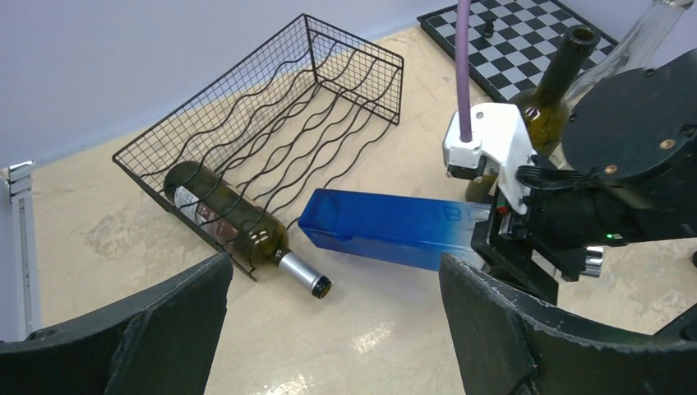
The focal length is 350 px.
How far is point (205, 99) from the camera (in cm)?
68.7
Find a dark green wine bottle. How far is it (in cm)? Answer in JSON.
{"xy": [247, 230], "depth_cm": 45.8}
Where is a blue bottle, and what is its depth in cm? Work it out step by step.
Position in the image: (398, 230)
Endpoints: (390, 261), (396, 196)
Size in pixels = sqrt((396 - 390)^2 + (261 - 196)^2) = 65 px
True size ≈ 7.5 cm
Depth = focal length * true size / size in pixels = 350 * 7.5 / 65 = 40.4 cm
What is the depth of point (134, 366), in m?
0.078
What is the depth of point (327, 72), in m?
0.720
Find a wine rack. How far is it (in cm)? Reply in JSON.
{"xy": [303, 103], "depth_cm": 67.7}
